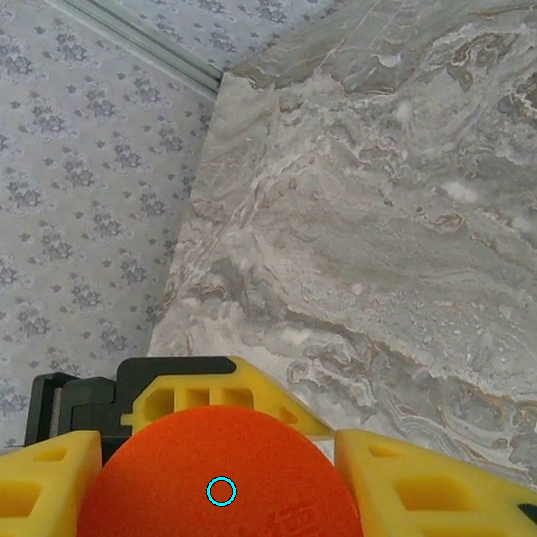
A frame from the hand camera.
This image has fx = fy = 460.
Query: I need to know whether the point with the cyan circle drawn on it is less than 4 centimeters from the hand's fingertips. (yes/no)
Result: yes
